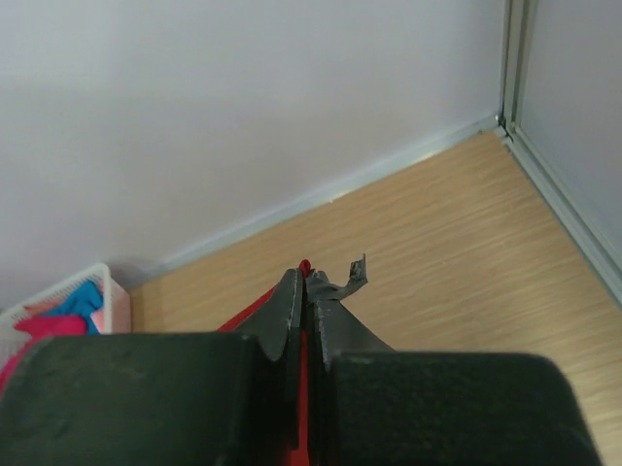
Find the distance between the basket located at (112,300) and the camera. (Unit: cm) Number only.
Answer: 75.3
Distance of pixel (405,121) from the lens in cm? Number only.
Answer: 69.3
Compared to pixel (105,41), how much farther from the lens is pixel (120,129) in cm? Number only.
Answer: 10.5
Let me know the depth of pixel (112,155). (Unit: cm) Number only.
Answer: 60.0
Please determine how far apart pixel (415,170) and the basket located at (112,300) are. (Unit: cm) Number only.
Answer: 65.0
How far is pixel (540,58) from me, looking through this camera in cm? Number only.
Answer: 56.4
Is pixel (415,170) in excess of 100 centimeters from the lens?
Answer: no
